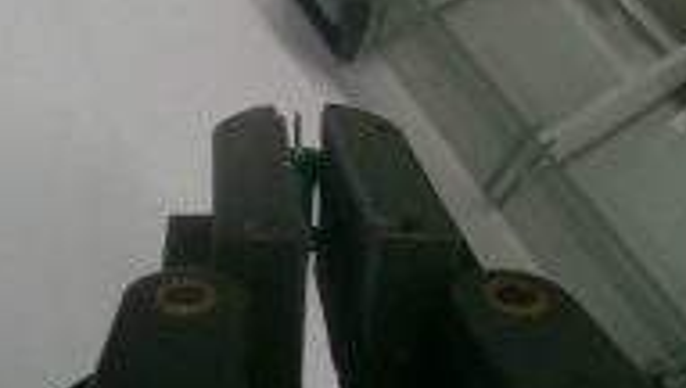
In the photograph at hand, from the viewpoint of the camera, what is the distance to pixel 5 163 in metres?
0.18

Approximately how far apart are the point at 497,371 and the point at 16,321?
0.14 m

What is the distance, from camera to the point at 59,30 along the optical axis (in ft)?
0.64

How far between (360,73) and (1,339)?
0.11 metres

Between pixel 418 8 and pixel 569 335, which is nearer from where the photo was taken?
pixel 569 335

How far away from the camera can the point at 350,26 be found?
6.99 inches

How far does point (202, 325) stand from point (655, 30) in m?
0.17

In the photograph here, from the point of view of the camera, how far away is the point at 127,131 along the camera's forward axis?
0.613ft

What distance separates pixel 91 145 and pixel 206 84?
3.2 centimetres

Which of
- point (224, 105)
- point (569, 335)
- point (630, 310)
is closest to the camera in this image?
point (569, 335)

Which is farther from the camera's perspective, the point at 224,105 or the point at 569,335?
the point at 224,105

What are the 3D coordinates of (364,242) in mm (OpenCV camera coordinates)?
(2, 5, 82)

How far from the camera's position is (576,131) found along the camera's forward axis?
0.526 ft

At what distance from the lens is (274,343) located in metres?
0.08

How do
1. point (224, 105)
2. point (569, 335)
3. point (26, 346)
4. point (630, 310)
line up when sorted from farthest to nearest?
1. point (224, 105)
2. point (26, 346)
3. point (630, 310)
4. point (569, 335)

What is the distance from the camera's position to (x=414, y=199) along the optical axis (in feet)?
0.28

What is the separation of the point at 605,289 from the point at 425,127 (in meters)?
0.06

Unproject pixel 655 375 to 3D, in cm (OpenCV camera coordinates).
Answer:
(5.6, 3.3, 15.5)

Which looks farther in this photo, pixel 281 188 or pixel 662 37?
pixel 662 37

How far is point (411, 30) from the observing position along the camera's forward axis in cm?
16.5

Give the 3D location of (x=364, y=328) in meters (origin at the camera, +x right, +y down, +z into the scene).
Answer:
(0.002, 0.014, 0.081)

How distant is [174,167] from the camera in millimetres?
185
